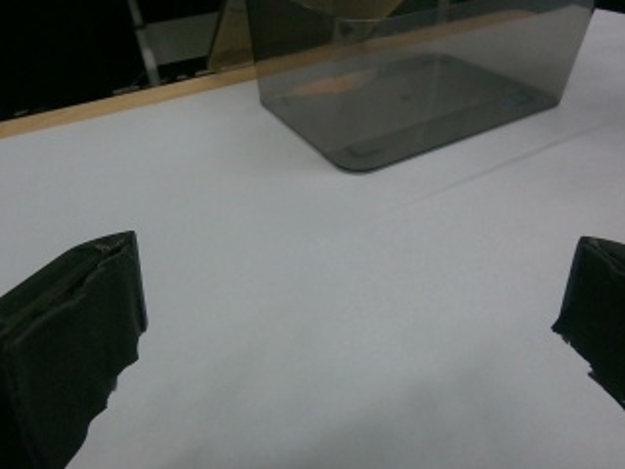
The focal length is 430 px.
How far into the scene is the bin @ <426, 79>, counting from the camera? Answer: The camera is 271 mm from the bin @ <426, 79>.
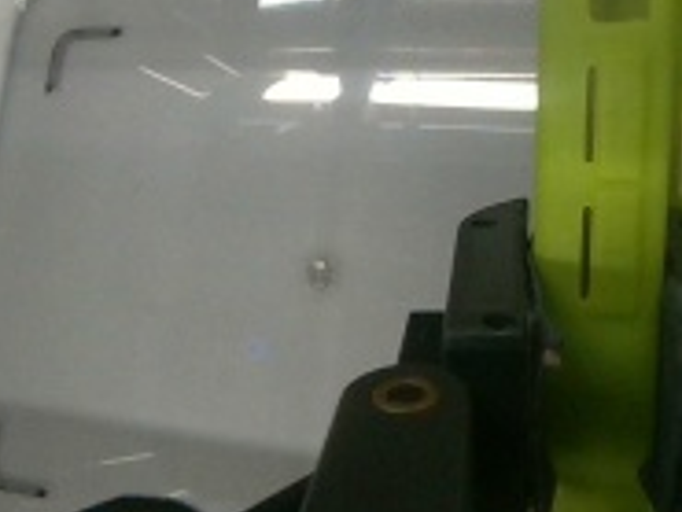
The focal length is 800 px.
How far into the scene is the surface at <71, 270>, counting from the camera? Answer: The camera is 236 mm from the surface at <71, 270>.
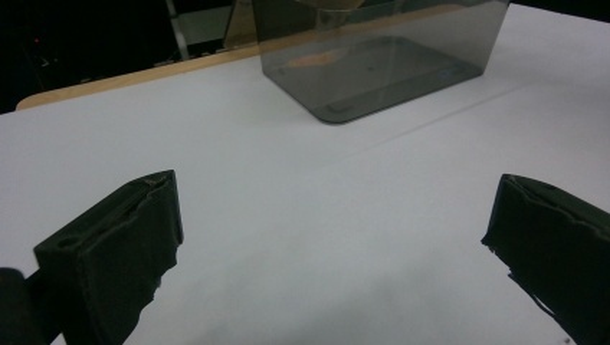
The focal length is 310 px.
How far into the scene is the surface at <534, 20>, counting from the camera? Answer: The camera is 504 mm from the surface at <534, 20>.
